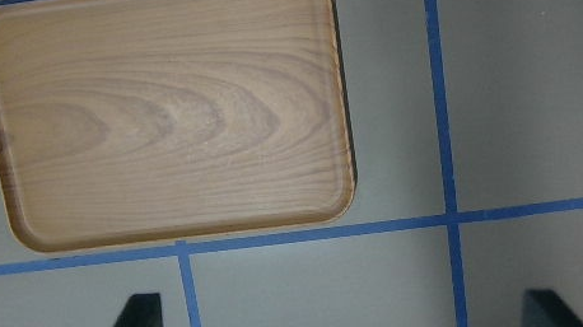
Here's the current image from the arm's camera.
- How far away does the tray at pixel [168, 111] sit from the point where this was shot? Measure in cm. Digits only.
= 51.0
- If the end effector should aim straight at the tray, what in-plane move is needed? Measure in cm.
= 12.2 to the left and 0.4 up
